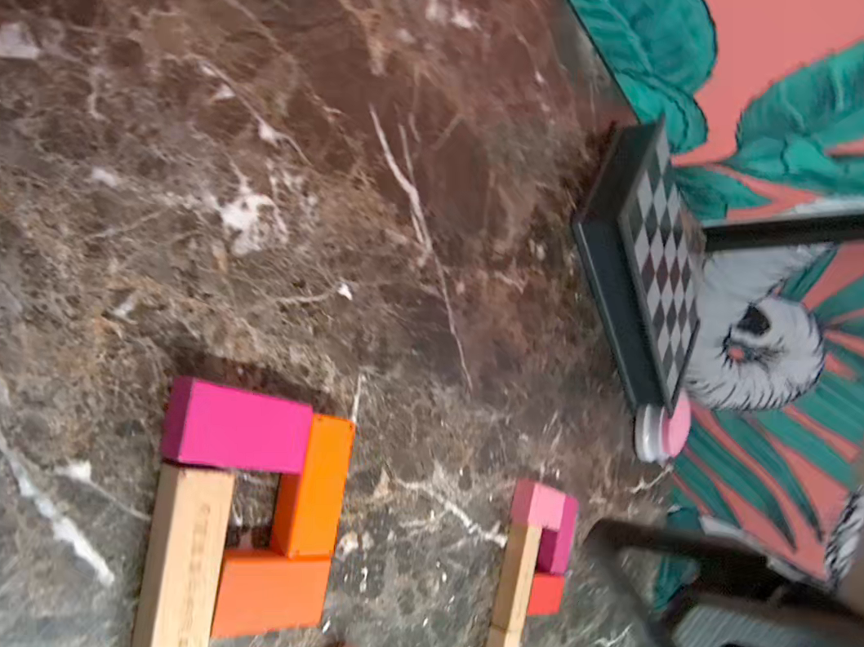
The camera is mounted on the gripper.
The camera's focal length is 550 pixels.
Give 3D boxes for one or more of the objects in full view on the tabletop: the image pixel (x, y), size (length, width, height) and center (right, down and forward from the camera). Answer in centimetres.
wooden block: [309, 504], [5.8, 2.9, 1.5], [-5.6, 7.0, 24.2] cm

